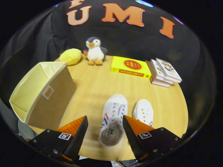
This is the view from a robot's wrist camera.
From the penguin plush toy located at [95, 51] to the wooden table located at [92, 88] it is 0.281 metres.
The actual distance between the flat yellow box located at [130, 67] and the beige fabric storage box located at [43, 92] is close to 0.452 metres.
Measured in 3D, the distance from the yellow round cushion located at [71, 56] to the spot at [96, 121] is 0.452 metres.
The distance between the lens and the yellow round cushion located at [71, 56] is 0.420 metres.
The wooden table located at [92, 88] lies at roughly 0.351 metres from the camera.
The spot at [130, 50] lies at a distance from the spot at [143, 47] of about 0.132 metres.
